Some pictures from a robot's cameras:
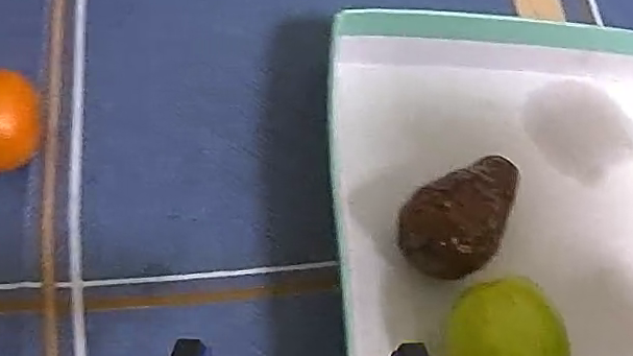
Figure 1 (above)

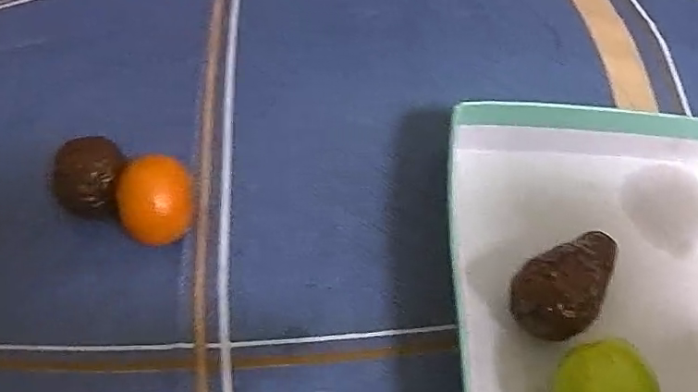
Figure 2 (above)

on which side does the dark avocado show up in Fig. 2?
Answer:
right
